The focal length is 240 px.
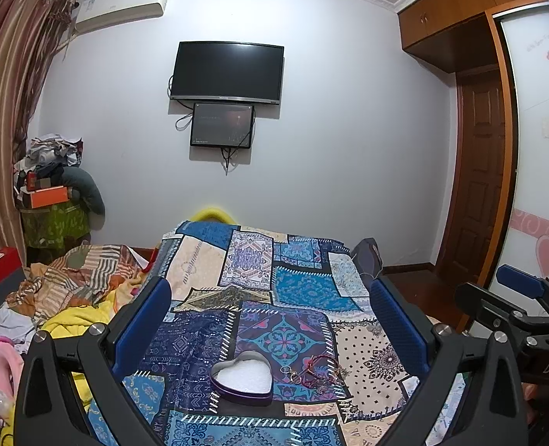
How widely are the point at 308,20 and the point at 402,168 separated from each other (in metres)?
1.40

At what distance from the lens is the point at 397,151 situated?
5.480ft

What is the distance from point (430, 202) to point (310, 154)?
126.6 centimetres

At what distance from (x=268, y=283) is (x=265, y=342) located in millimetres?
345

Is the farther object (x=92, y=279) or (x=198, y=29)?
(x=198, y=29)

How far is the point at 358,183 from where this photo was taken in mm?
1695

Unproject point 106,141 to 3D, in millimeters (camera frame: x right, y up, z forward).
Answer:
(-1214, 570, 1326)

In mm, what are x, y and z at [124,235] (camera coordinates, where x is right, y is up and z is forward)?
(-1125, -108, 1537)

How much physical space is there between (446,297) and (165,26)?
310.7cm

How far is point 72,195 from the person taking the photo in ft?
3.72

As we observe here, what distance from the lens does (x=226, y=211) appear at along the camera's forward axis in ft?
5.29

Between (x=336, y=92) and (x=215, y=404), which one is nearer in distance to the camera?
(x=215, y=404)

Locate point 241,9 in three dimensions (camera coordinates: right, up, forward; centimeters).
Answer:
(-23.4, 155.0, 119.2)

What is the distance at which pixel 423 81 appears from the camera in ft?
5.03

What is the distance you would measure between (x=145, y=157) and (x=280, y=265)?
1224 millimetres

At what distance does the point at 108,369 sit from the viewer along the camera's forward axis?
49 millimetres

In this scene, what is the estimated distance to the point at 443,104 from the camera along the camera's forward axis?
161.8 cm

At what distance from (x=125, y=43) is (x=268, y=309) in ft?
6.49

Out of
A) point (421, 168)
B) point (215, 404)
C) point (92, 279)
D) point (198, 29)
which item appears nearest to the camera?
point (215, 404)

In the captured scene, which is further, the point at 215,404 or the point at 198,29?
the point at 198,29

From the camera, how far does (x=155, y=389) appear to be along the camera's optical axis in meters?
0.30

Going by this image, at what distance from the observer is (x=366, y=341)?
435mm

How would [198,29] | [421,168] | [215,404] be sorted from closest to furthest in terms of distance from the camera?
[215,404], [198,29], [421,168]
